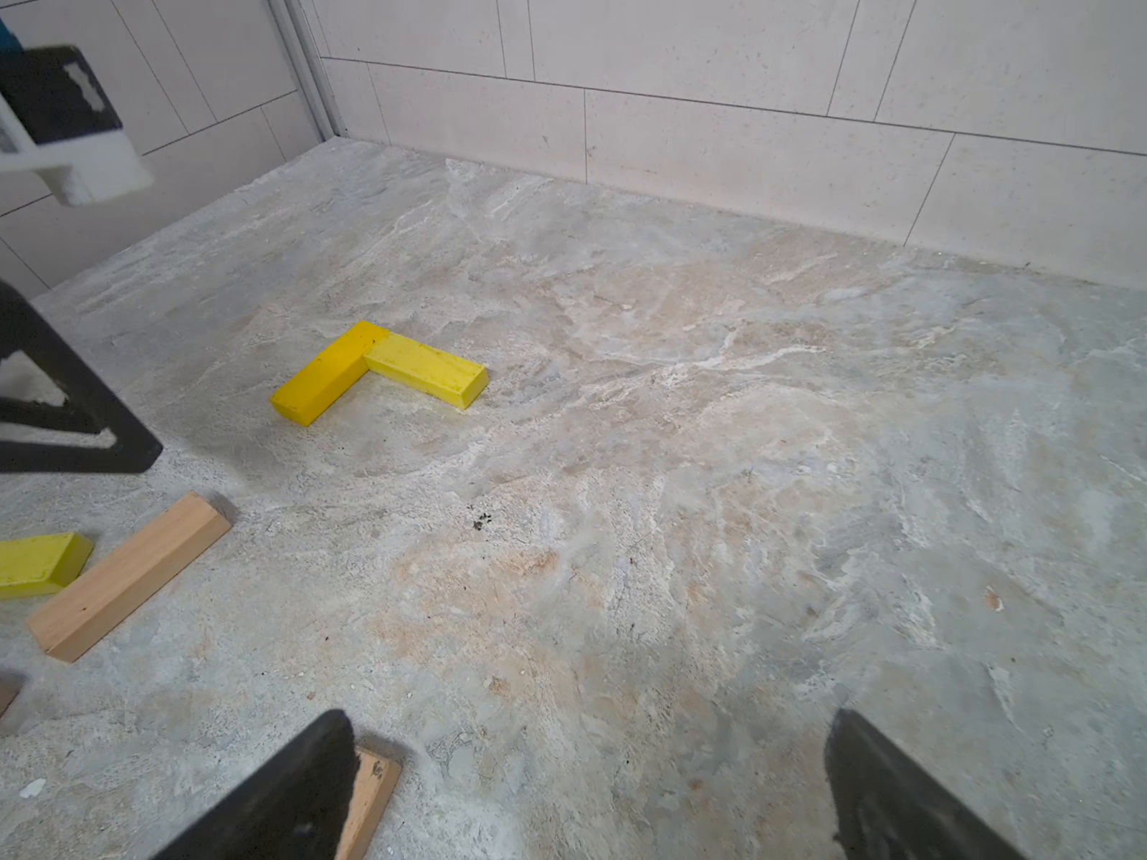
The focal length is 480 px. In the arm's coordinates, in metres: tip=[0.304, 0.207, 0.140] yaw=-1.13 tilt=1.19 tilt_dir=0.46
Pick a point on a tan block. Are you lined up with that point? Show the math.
Tan block: at (368, 798)
Spot straight below the gripper: (604, 824)
Gap right in the image: about -0.092 m
Gap up in the image: about 0.006 m
Image right, in the arm's axes = (cos(yaw), sin(yaw)) = (cos(-1.13), sin(-1.13)) = (0.427, -0.904)
Image up, in the arm's axes = (-sin(yaw), cos(yaw)) = (0.904, 0.427)
Move = gap right * image right + gap up * image up = -0.092 * (0.427, -0.904) + 0.006 * (0.904, 0.427) = (-0.034, 0.086) m
Target = tip + move = (0.304, 0.207) + (-0.034, 0.086) = (0.270, 0.293) m
Distance to move = sqrt((-0.034)^2 + 0.086^2) = 0.092 m
Lined up (within 0.02 m)? 0.092 >= 0.02, so no
